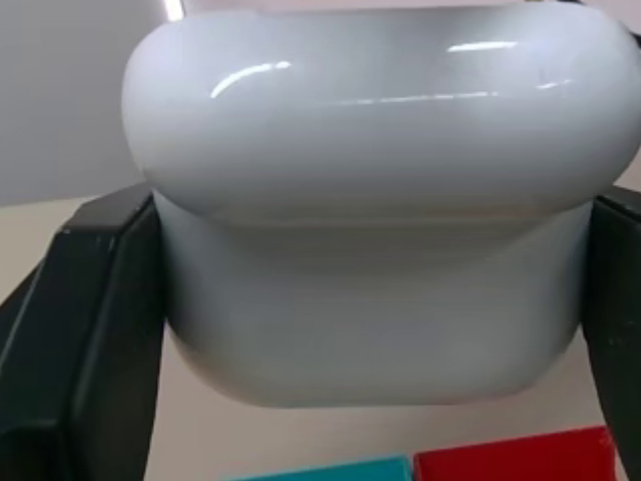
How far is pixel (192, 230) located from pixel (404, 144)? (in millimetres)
~27 millimeters
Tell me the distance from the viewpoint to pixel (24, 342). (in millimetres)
The camera is 67 millimeters from pixel (24, 342).
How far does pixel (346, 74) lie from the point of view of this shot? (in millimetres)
Depth: 74 millimeters.
